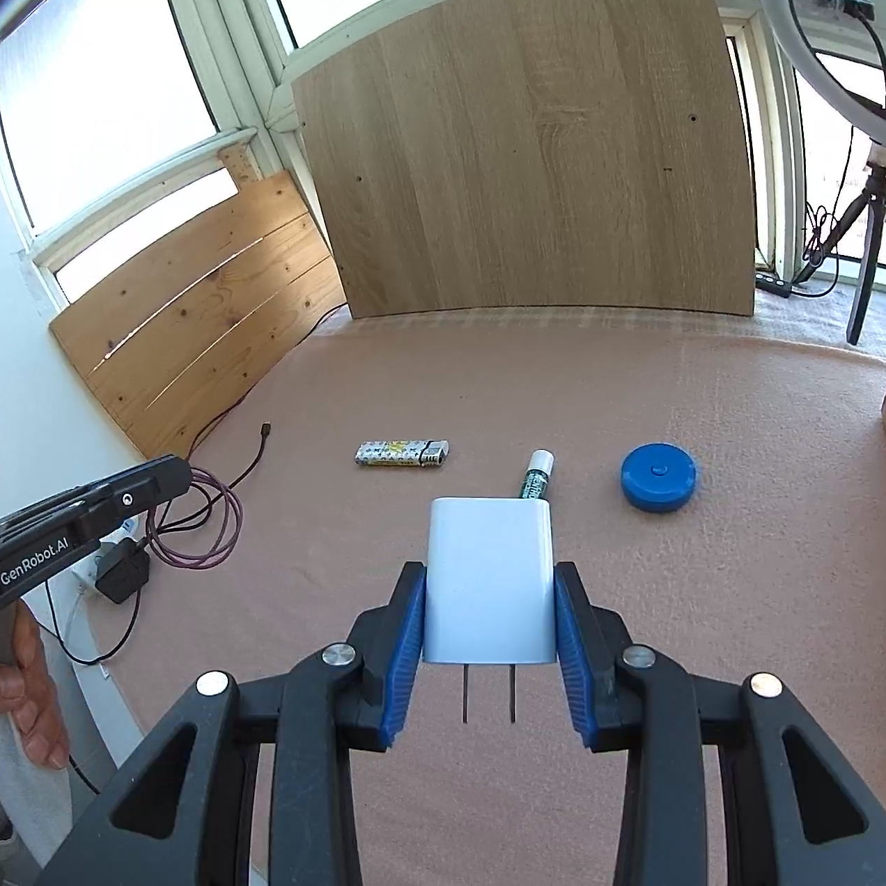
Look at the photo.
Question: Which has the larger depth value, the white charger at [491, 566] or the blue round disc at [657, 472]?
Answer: The blue round disc.

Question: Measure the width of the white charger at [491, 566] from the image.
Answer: Roughly 33 mm.

